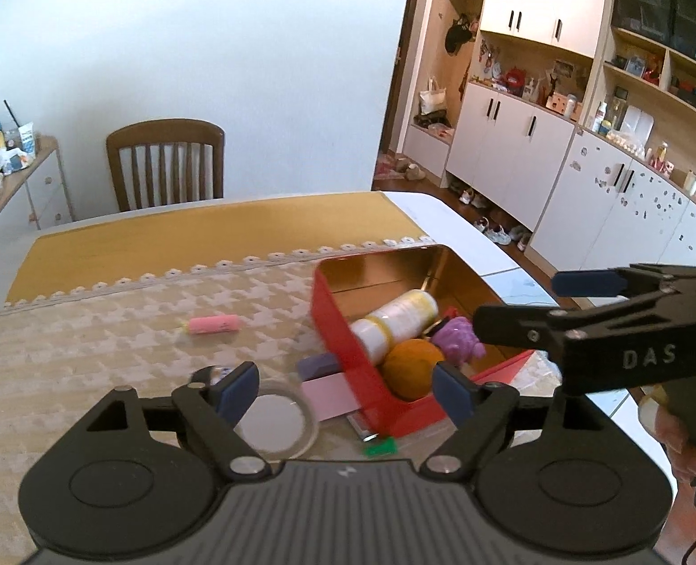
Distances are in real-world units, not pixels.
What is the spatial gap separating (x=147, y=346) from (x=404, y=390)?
0.860 feet

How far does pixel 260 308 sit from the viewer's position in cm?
37.3

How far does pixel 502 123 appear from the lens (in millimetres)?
1997

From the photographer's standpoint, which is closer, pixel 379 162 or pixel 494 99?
pixel 494 99

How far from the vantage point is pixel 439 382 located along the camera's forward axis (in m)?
0.129

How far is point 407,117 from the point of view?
2.885 metres

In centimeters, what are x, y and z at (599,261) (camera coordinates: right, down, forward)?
(148.7, -13.1, 156.7)

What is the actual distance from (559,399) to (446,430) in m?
0.231

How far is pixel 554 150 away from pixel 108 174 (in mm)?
2328

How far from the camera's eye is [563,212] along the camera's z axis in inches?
68.53

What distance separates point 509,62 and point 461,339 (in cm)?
278.4

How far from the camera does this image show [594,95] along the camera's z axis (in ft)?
4.444

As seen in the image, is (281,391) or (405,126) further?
(405,126)

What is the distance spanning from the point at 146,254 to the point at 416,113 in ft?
10.058

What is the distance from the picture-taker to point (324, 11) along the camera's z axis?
0.898 meters

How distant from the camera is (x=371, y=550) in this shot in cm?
3.8

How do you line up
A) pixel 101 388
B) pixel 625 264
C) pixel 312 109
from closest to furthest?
1. pixel 101 388
2. pixel 312 109
3. pixel 625 264

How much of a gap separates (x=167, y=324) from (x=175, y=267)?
0.330ft

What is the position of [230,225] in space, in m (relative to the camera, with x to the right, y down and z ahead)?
(-0.182, -0.088, 0.492)

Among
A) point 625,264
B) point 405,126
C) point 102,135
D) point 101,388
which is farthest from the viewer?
point 405,126

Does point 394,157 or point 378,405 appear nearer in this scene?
point 378,405

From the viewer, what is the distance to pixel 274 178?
127.4cm

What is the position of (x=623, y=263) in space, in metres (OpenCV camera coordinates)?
(1.561, -0.117, 1.414)
